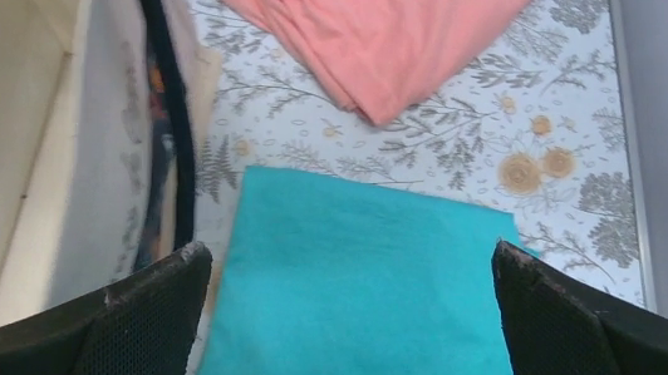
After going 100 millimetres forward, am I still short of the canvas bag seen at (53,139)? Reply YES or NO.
YES
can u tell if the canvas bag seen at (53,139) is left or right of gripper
Left, that's it.
